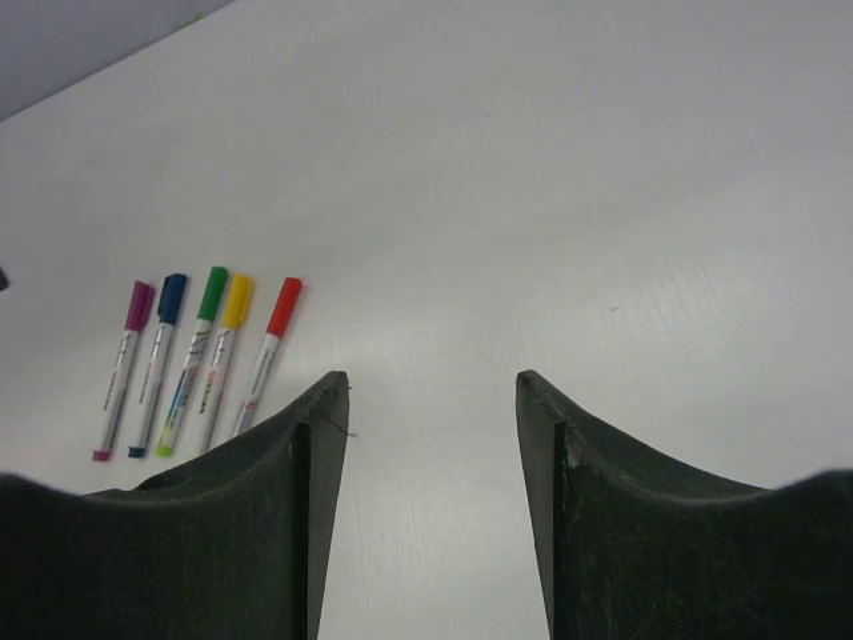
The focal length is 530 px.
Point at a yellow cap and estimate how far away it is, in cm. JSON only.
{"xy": [241, 283], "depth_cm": 37.8}
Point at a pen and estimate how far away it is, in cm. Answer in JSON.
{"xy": [143, 294], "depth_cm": 41.3}
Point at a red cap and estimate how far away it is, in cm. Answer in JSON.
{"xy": [288, 294], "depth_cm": 35.9}
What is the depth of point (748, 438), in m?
0.245
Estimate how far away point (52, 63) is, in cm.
57.9
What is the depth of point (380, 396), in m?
0.320
